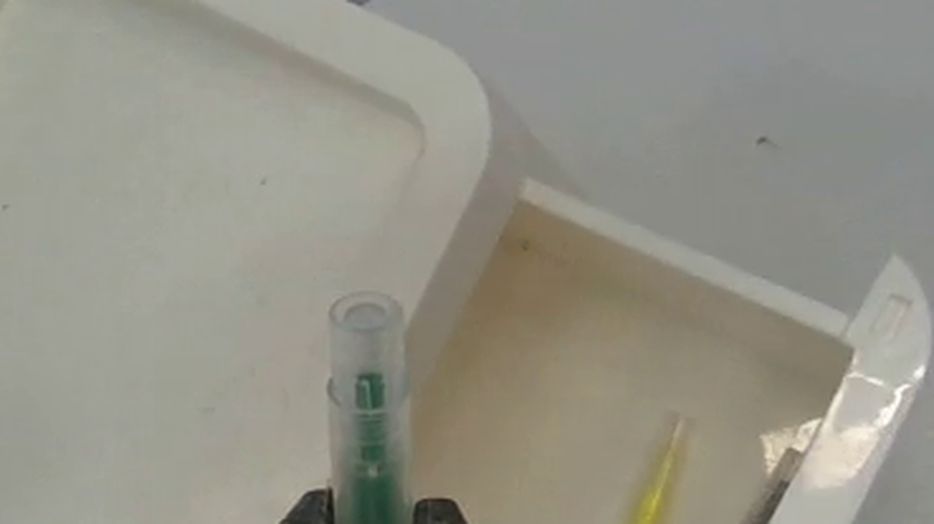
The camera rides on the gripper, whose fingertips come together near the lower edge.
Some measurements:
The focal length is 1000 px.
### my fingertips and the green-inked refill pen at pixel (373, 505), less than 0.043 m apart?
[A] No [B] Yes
[B] Yes

